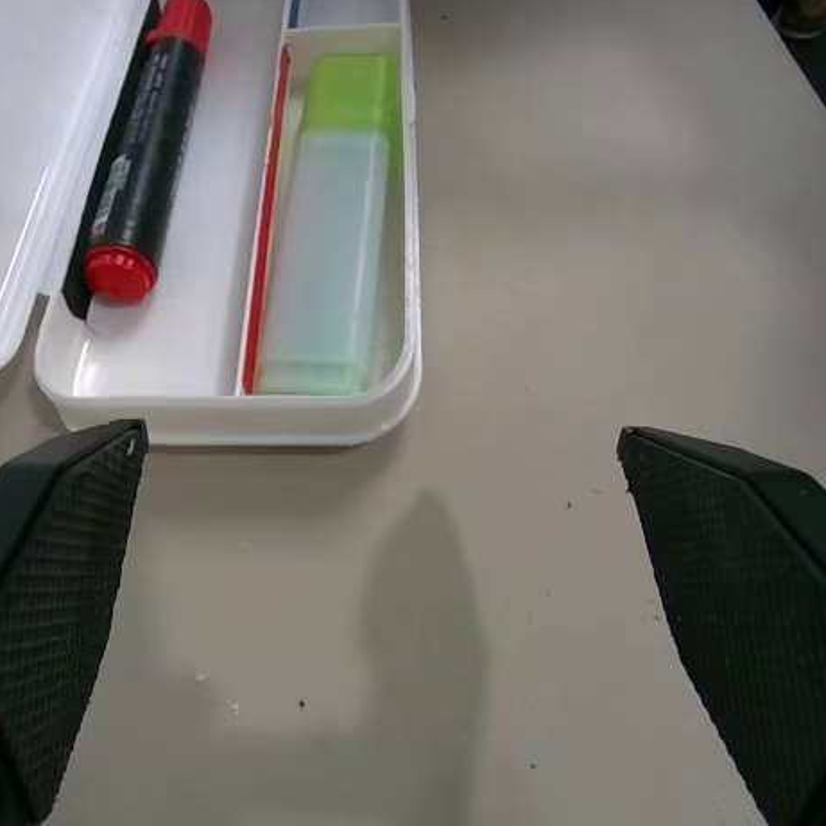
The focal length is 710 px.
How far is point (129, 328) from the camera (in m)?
0.179
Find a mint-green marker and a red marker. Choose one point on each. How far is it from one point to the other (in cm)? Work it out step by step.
Mint-green marker: pixel (335, 228), depth ≈ 18.0 cm
Red marker: pixel (131, 146), depth ≈ 19.4 cm
Gap in the image plane ≈ 6.2 cm
Depth gap = 19.4 − 18.0 = 1.4 cm
Distance = √(gap in the image plane² + depth gap²) = √(6.2² + 1.4²) = 6.4 cm
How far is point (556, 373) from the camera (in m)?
0.163
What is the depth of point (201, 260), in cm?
18.7
